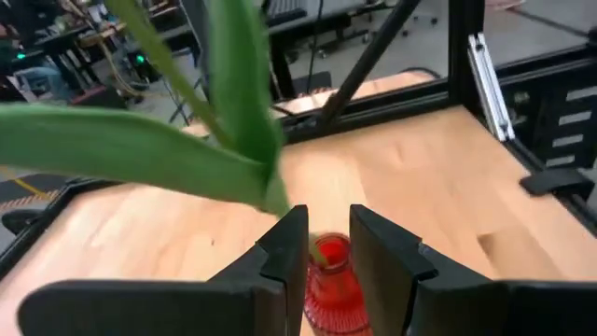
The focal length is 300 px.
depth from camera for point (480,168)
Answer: 36.6 cm.
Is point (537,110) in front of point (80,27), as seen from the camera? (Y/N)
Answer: Y.
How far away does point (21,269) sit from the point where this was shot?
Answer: 44.6 cm.
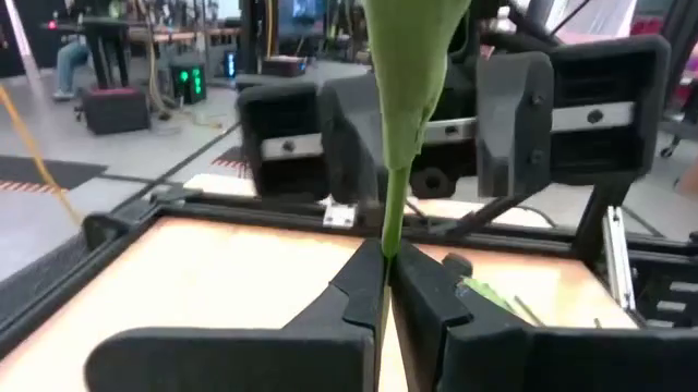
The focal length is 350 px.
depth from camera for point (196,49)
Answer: 470.5 cm.
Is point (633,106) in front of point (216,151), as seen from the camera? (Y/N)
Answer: Y.
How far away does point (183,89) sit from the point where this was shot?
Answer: 434.2 cm.
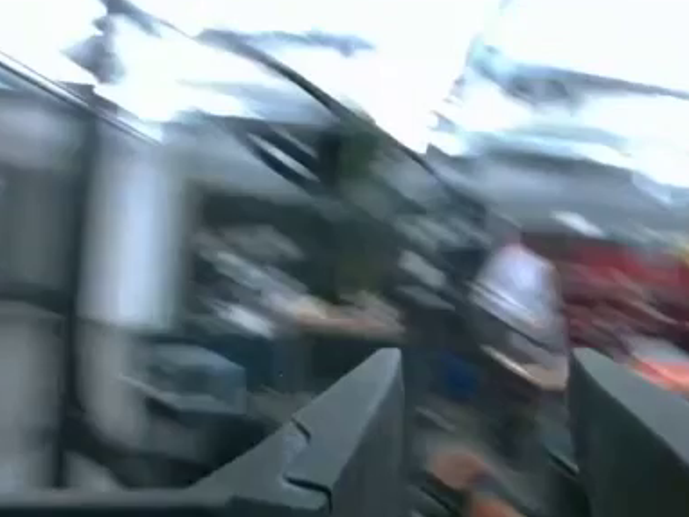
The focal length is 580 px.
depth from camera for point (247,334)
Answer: 276.1 cm.
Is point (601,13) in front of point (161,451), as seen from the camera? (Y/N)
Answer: N.
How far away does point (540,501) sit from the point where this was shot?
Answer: 242.0 cm.
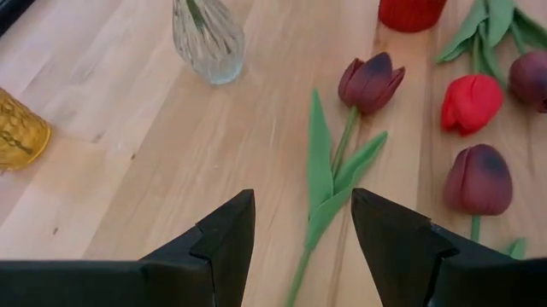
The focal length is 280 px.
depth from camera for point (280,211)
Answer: 20.6 cm.
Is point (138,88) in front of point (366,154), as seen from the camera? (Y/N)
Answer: N.
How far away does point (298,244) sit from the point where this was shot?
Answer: 19.4 cm.
